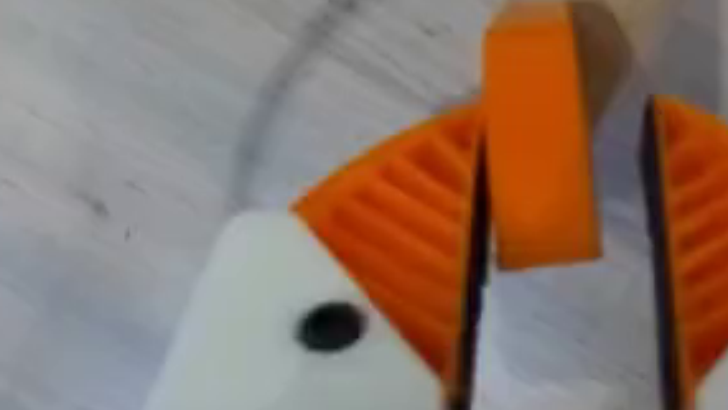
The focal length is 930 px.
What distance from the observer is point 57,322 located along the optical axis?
1.009 feet

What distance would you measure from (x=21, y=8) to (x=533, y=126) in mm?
165

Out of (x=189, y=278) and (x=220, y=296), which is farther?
(x=189, y=278)

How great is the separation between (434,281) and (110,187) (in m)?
0.15

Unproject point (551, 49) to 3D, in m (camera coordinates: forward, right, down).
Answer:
(0.188, 0.038, -0.032)

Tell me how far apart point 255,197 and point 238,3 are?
2.18 inches

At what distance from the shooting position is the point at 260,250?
0.550ft

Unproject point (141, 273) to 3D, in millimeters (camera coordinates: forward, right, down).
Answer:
(295, -63, 19)

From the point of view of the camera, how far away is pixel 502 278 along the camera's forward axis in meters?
0.27

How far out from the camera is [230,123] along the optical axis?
27.3 cm

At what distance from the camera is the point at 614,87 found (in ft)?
0.79

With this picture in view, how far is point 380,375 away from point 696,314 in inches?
2.14

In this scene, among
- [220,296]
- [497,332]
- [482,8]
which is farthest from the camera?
[497,332]

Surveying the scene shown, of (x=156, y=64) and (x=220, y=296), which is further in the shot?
(x=156, y=64)

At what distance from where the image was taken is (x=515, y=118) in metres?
0.18

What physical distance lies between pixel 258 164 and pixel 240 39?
0.117 feet

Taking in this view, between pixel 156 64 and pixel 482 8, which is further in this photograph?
pixel 156 64

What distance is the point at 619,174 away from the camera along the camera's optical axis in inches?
9.75

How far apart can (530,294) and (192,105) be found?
0.358 ft

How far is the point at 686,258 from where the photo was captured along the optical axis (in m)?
0.16

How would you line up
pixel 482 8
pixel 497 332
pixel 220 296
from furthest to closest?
pixel 497 332
pixel 482 8
pixel 220 296

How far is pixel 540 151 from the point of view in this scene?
18.1 cm

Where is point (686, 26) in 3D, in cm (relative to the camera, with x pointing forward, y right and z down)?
(23.2, 8.4, -4.6)
